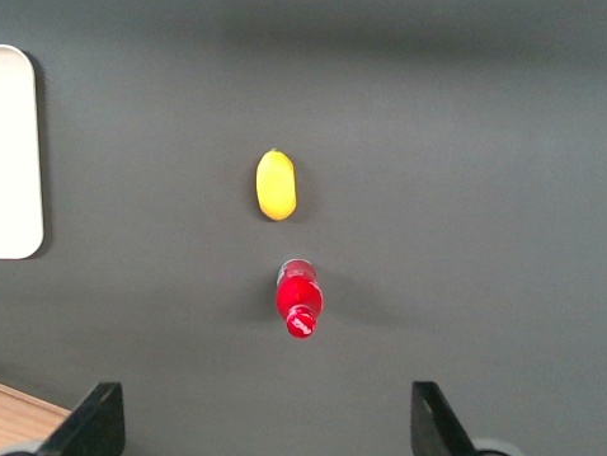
From the lens, the surface at (545,62) is about 63 cm away.
From the viewpoint of this photo, the surface at (191,233) is 63 cm away.
From the lens, the surface at (215,102) is about 61 cm away.
The picture puts the surface at (166,92) at a depth of 61 cm.
The surface at (32,349) lies at roughly 64 cm from the camera.
